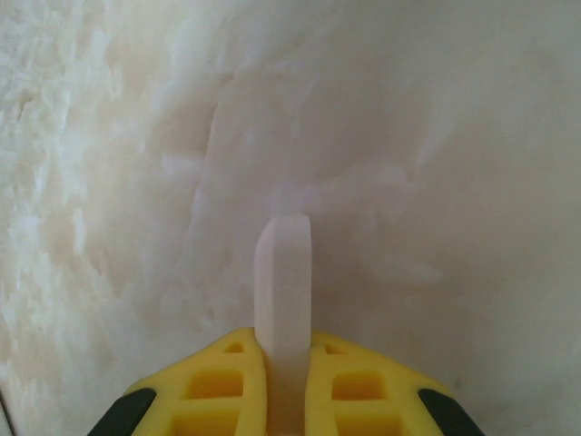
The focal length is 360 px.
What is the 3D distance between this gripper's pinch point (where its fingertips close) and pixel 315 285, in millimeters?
23

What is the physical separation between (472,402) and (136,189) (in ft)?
0.484

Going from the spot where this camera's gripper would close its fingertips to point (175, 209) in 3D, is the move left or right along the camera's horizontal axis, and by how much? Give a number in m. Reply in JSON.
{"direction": "left", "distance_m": 0.045}

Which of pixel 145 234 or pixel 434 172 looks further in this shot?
pixel 145 234

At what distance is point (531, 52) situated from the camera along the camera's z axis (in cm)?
7.6

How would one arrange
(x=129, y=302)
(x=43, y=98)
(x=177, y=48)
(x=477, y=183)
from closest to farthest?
(x=477, y=183)
(x=177, y=48)
(x=129, y=302)
(x=43, y=98)

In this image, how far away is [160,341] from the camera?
15.6cm

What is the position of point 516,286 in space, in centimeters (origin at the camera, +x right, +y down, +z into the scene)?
(5.2, 1.5, 8.0)

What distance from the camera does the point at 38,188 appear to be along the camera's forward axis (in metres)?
0.222

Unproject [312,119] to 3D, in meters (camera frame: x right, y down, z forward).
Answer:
(0.009, -0.031, 0.108)

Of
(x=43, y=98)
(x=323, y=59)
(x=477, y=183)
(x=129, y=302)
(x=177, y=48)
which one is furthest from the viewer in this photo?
(x=43, y=98)

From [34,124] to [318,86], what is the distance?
20.3 cm

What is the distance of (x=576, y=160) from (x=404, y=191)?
0.117 ft

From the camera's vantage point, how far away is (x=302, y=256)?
8.1 cm

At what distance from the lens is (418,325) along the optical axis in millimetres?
92

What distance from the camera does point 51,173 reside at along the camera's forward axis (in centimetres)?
21.1

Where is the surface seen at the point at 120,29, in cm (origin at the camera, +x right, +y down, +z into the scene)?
(-7.6, -8.9, 16.4)

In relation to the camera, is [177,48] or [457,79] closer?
[457,79]

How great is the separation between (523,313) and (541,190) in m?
0.028

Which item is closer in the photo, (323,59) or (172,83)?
(323,59)

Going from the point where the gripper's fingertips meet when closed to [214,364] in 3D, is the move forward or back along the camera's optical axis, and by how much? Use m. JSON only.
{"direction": "back", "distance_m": 0.021}

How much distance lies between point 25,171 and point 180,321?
6.67 inches

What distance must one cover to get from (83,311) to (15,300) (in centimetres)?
9.9

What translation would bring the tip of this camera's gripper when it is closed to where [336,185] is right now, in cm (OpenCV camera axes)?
(1.4, -4.4, 1.0)

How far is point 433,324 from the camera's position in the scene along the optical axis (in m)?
0.090

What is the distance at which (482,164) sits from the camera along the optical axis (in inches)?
3.24

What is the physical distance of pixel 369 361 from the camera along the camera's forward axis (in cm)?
7.4
